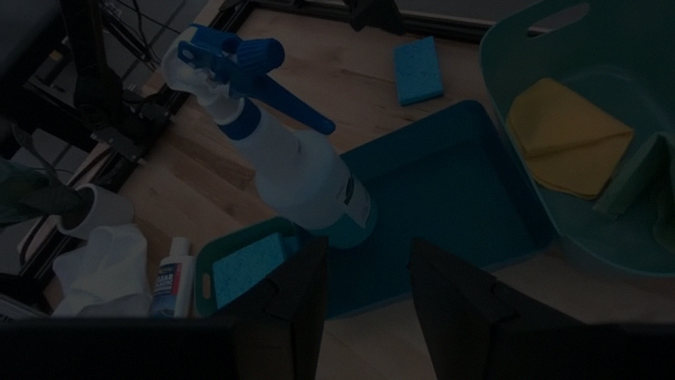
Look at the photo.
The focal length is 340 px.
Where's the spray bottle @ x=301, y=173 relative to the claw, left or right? I'm going with left.
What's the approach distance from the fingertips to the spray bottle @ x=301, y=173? The spray bottle @ x=301, y=173 is 20 centimeters ahead.
